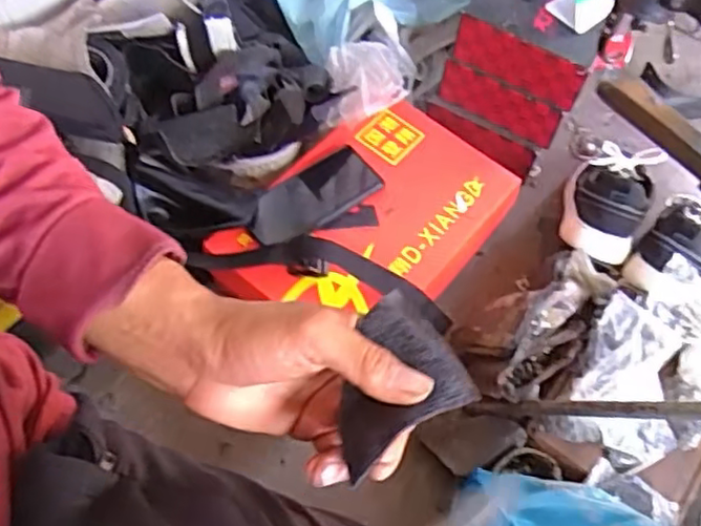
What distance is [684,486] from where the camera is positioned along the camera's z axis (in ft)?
2.302

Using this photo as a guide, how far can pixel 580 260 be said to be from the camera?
2.494 ft

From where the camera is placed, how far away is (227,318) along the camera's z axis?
1.158 ft

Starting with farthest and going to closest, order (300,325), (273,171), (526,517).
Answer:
(273,171)
(526,517)
(300,325)

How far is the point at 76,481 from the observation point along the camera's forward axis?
370mm

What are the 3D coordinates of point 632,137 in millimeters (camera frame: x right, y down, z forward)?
(410, -184, 970)

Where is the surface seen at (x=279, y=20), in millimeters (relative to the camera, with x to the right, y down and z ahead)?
(-90, -315, 900)

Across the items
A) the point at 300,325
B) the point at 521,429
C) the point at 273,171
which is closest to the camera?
the point at 300,325

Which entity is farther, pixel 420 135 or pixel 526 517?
pixel 420 135

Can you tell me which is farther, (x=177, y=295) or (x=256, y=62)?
(x=256, y=62)

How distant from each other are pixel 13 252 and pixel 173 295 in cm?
8.4

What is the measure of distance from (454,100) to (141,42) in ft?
1.257

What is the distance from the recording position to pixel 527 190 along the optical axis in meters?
0.929

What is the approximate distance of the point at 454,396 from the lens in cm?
34.6

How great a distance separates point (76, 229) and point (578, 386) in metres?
0.502

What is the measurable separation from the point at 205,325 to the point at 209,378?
2.7cm

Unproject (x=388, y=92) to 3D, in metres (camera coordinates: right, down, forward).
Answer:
(0.047, -0.204, 0.822)

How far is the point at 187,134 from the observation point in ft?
2.648

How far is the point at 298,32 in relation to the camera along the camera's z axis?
0.891 meters

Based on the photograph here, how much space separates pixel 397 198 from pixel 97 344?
0.454m

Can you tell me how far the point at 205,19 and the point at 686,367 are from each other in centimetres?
64.7

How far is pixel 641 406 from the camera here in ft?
1.910
